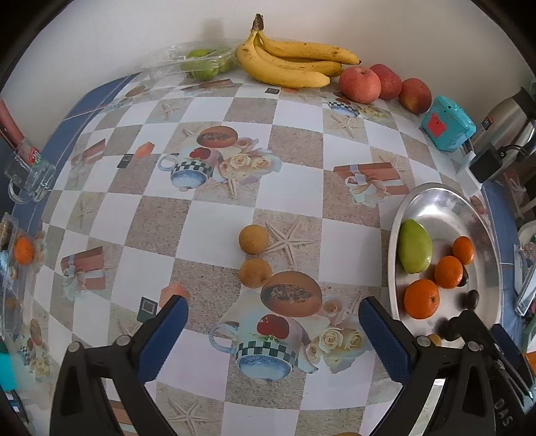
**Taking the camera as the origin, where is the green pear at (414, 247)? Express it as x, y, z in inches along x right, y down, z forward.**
(5.2, 0.4, 6.2)

